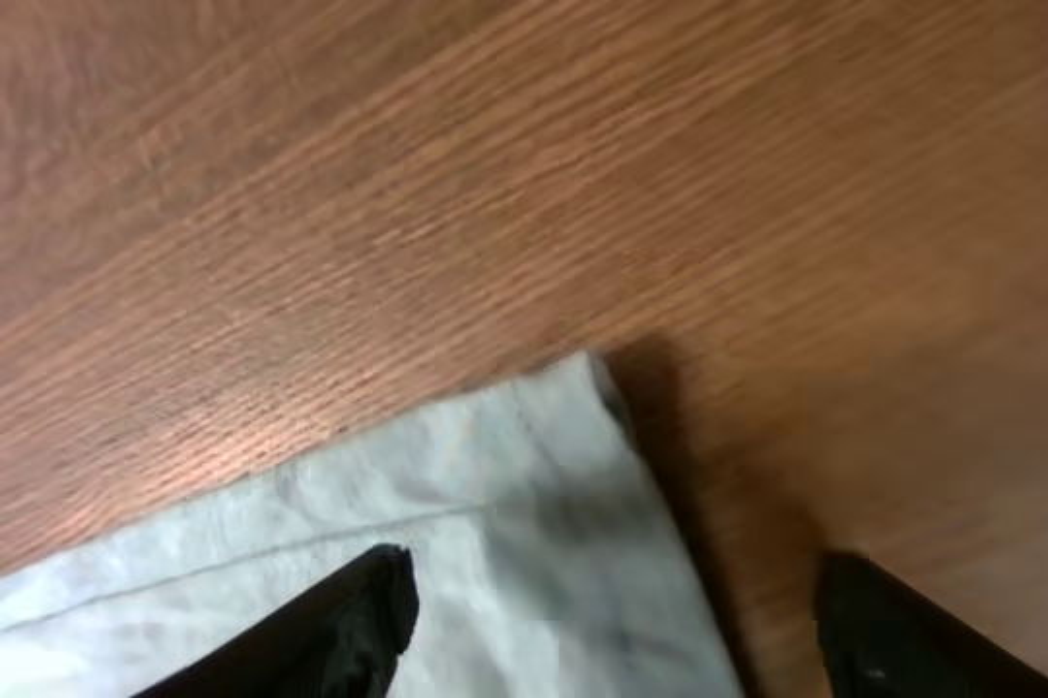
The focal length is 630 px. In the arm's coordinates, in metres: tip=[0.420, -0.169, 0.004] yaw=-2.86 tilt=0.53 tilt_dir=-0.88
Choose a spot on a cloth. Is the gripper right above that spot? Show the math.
Cloth: pixel (488, 493)
Going straight down, the gripper lands at: (629, 557)
Gap right in the image ≈ -0.027 m
Gap up in the image ≈ 0.010 m
Image right, in the arm's axes = (cos(yaw), sin(yaw)) = (cos(-2.86), sin(-2.86)) = (-0.961, -0.278)
Image up, in the arm's axes = (-sin(yaw), cos(yaw)) = (0.278, -0.961)
Move = gap right × image right + gap up × image up = -0.027 × (-0.961, -0.278) + 0.010 × (0.278, -0.961) = (0.029, -0.002) m
Goal = tip + move = (0.420, -0.169) + (0.029, -0.002) = (0.449, -0.171) m
Distance to move = √(0.029² + (-0.002)²) = 0.029 m
Lined up (within 0.02 m)? 0.029 ≥ 0.02, so no
